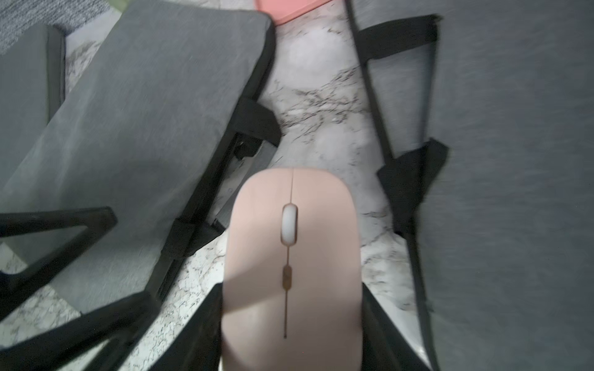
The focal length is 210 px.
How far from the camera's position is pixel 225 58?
0.247 metres

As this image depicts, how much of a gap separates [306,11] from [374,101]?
0.576 feet

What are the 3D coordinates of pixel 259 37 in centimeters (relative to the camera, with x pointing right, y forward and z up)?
(-3.9, 25.0, 16.3)

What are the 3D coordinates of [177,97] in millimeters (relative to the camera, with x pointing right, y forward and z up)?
(-134, 243, 94)

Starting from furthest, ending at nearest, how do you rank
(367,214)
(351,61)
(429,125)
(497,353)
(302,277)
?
(351,61) > (367,214) > (429,125) > (497,353) > (302,277)

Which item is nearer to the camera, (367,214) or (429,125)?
(429,125)

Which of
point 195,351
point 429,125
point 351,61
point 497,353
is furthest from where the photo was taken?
point 351,61

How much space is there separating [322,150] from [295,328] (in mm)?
175

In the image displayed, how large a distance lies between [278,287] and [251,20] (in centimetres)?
29.0

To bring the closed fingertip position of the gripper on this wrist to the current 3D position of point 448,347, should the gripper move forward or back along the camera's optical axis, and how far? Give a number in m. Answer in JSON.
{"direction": "forward", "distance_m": 0.032}

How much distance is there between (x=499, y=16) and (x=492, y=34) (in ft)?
0.062

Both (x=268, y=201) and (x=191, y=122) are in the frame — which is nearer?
(x=268, y=201)

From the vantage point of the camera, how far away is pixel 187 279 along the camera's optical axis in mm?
241

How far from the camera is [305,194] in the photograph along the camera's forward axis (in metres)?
0.095

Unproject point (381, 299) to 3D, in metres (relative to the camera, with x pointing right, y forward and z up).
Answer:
(0.081, 0.188, -0.098)

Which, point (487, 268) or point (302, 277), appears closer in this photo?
point (302, 277)

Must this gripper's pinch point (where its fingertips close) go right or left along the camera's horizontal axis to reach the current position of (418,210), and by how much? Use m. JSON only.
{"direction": "right", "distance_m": 0.090}

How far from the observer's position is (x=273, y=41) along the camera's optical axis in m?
0.259

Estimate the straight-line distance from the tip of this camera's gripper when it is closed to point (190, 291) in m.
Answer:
0.195

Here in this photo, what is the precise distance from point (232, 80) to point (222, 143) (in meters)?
0.071

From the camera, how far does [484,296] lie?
124 millimetres

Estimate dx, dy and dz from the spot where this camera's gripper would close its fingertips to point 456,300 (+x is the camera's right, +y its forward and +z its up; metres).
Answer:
(0.101, 0.034, -0.017)

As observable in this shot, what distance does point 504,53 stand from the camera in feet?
0.513

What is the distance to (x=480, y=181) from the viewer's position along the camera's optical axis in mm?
135

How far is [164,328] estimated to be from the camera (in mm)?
239

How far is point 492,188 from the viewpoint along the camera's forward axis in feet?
0.434

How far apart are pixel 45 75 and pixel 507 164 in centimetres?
67.7
